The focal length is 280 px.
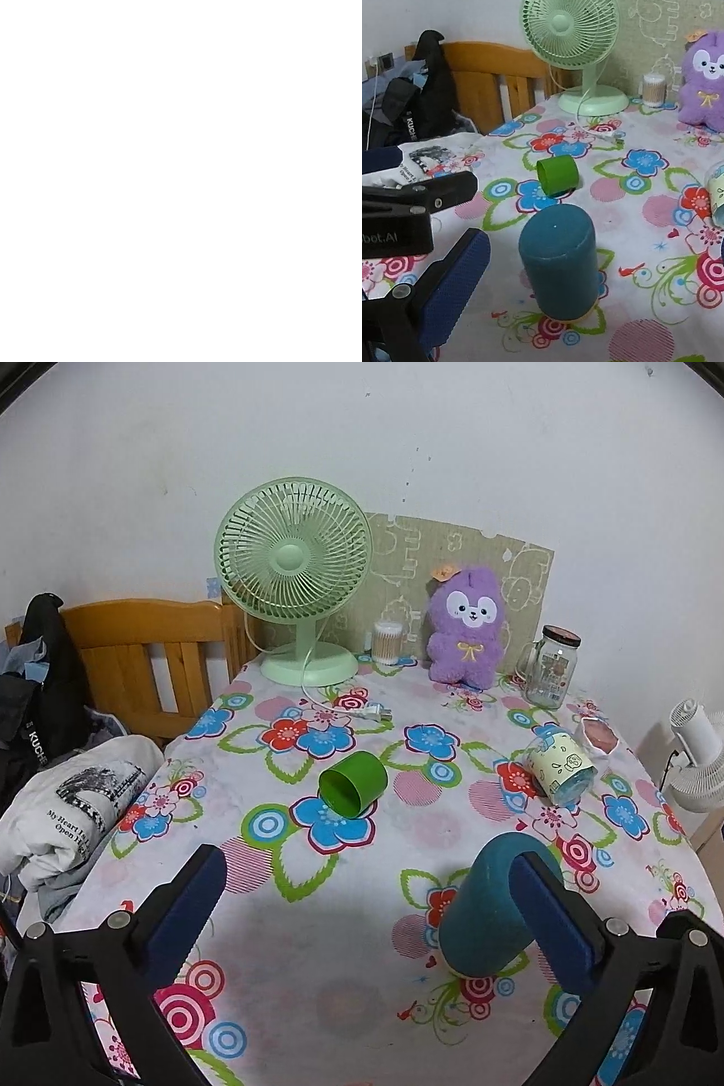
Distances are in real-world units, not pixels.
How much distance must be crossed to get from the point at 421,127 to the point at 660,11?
2.901 feet

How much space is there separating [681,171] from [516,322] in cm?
33.3

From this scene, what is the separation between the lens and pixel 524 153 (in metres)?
0.509

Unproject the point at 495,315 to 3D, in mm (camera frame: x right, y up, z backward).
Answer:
(-55, -137, -263)

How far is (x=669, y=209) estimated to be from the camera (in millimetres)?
347

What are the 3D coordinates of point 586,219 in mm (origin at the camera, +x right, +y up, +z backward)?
(32, -29, -210)

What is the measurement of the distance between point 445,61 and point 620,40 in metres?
0.704

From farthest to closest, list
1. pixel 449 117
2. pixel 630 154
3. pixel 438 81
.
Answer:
pixel 449 117
pixel 438 81
pixel 630 154

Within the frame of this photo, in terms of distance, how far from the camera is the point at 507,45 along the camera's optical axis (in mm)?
824

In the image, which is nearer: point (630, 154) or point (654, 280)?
point (654, 280)

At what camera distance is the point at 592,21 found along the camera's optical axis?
0.451 meters

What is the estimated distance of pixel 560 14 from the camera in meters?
0.461

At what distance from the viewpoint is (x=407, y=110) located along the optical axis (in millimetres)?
945

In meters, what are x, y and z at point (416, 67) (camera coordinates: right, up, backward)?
(-0.569, 0.455, -1.044)

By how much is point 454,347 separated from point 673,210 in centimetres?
31.6

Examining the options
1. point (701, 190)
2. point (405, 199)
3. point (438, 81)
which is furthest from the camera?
point (438, 81)

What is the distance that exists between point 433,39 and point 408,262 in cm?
93.0

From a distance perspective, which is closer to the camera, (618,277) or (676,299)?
(676,299)

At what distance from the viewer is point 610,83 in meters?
0.709

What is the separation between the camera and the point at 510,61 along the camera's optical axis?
83.3 cm

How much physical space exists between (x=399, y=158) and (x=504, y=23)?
76.3 centimetres

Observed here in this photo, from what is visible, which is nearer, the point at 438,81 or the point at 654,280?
the point at 654,280

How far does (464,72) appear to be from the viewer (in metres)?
1.004
